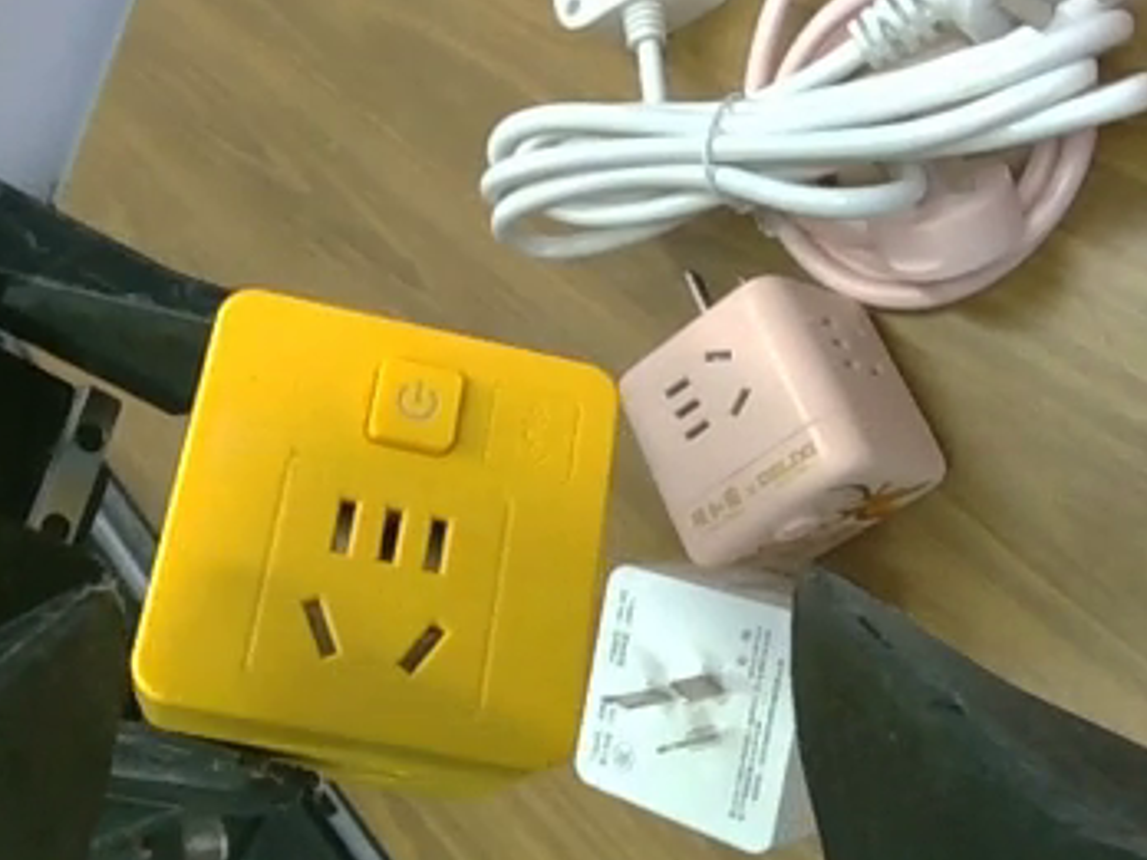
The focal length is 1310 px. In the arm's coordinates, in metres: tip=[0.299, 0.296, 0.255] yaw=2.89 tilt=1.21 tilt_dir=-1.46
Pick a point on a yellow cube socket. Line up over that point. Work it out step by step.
Yellow cube socket: at (374, 584)
Going straight down, the gripper lands at: (1138, 639)
Offset right in the picture ≈ -0.023 m
Offset up in the picture ≈ 0.004 m
Picture right, in the arm's axes = (cos(yaw), sin(yaw)) = (cos(2.89), sin(2.89)) = (-0.969, 0.249)
Picture up, in the arm's axes = (-sin(yaw), cos(yaw)) = (-0.249, -0.969)
Move = offset right × picture right + offset up × picture up = -0.023 × (-0.969, 0.249) + 0.004 × (-0.249, -0.969) = (0.021, -0.010) m
New position = tip + move = (0.299, 0.296) + (0.021, -0.010) = (0.320, 0.286) m
Distance to move = √(0.021² + (-0.010)²) = 0.023 m
Lined up before moving (within 0.02 m)? 0.023 ≥ 0.02, so no
